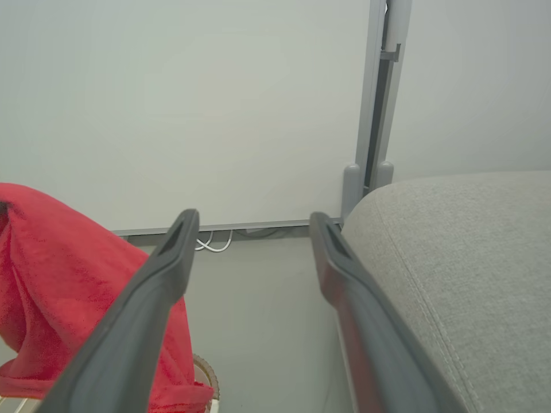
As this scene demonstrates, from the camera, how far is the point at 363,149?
2.276 feet

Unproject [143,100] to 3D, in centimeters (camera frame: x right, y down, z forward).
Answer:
(-29.8, -24.0, 60.9)

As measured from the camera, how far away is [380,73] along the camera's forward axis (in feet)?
1.985

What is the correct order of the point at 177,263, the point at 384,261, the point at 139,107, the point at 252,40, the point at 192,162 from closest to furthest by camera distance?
the point at 177,263
the point at 384,261
the point at 252,40
the point at 139,107
the point at 192,162

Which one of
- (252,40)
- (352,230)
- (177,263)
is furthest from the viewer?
(252,40)

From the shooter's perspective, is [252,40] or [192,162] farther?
[192,162]

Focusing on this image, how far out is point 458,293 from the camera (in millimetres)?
246

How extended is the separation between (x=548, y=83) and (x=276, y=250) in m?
0.742

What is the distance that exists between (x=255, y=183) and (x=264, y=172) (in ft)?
0.124

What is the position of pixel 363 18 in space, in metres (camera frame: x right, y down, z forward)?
(0.170, -0.364, 0.542)

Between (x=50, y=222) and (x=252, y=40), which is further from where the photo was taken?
(x=252, y=40)

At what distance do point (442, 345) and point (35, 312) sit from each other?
291mm

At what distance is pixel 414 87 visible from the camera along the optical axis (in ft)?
2.024

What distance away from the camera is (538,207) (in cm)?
31.5

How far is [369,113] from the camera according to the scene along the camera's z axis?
647 millimetres

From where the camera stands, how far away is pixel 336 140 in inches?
26.72

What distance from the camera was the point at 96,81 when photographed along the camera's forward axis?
584mm

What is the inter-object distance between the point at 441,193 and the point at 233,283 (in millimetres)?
524

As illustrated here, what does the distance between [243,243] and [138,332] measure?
2.623 ft

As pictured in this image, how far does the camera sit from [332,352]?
22.27 inches

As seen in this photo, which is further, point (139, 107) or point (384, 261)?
point (139, 107)

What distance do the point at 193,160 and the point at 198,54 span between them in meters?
0.243

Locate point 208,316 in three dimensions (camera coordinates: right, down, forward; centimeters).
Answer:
(-15.6, 25.7, 64.4)
